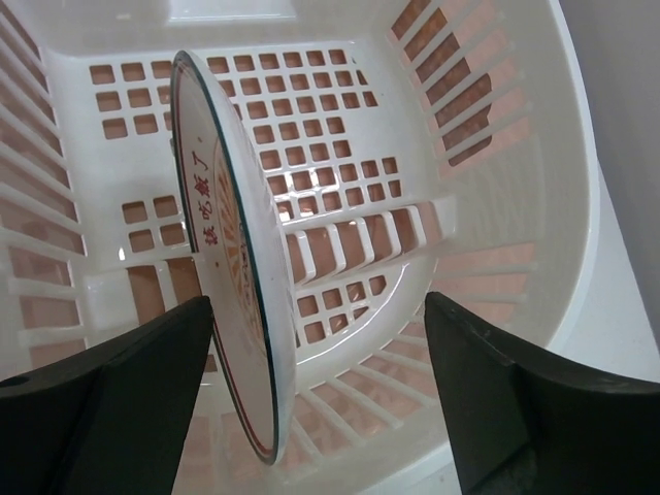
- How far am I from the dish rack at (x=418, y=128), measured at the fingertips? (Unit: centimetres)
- approx. 26.7cm
